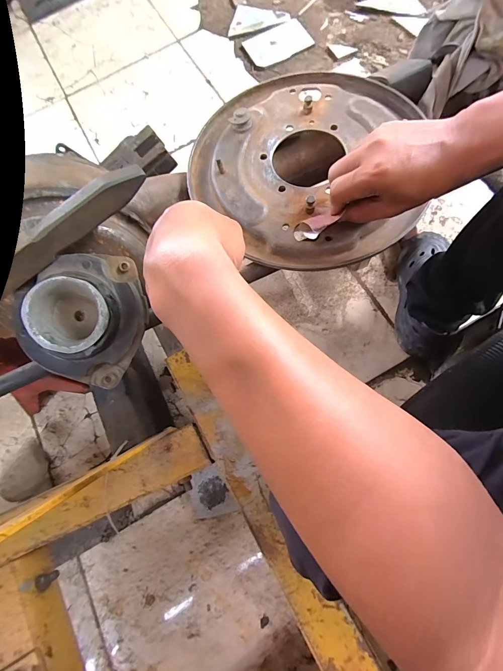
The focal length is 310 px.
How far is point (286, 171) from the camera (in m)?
0.376
